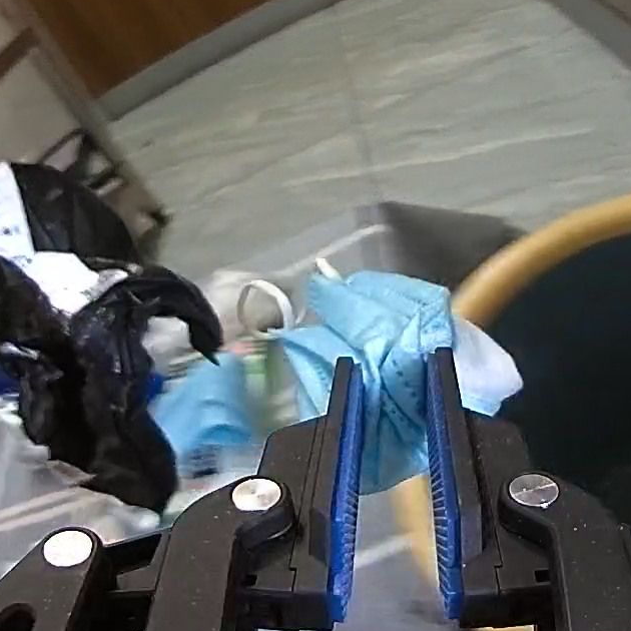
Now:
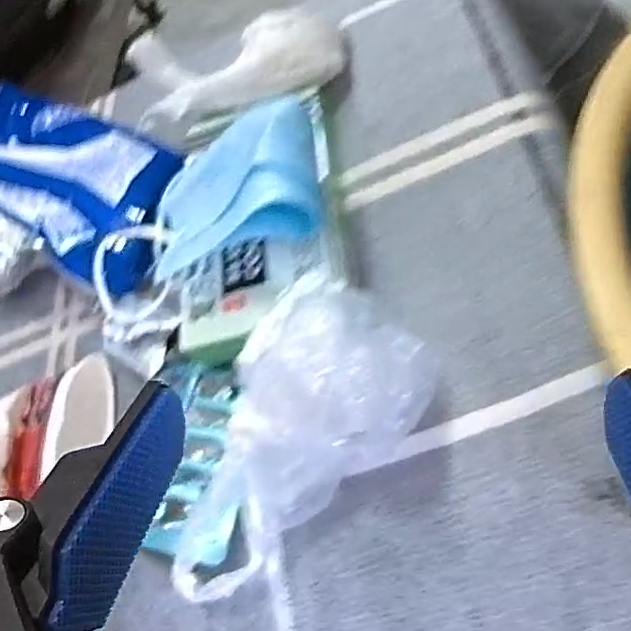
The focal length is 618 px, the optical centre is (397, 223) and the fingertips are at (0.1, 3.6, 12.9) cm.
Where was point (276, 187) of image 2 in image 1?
[220, 415]
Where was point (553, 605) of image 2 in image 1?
out of view
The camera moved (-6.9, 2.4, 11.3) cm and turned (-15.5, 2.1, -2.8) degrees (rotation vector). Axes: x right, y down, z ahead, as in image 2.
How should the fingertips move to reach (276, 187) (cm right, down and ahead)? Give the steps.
Match in image 1: (220, 415)
Lens distortion: too large to triangulate
Depth by eye ≈ 20.4 cm
Right of the camera = (x - centre x) · depth / focal length = (276 - 397) · 20.4 / 618 = -4.0 cm
Down from the camera = (y - centre y) · depth / focal length = (187 - 223) · 20.4 / 618 = -1.2 cm
Offset = (right, down, depth) - fingertips = (-4.0, -1.2, 20.4) - (0.1, 3.6, 12.9) = (-4.1, -4.8, 7.5) cm
If I closed now, would that point be between the fingertips? no
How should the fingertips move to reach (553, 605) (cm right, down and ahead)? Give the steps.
Match in image 1: out of view, so can't triangulate
Depth by eye ≈ 15.2 cm
Right of the camera ≈ 4.6 cm
Down from the camera ≈ 11.2 cm
Offset = (right, down, depth) - fingertips = (4.6, 11.2, 15.2) - (0.1, 3.6, 12.9) = (4.5, 7.6, 2.3) cm
If I closed now, would that point be between the fingertips? no
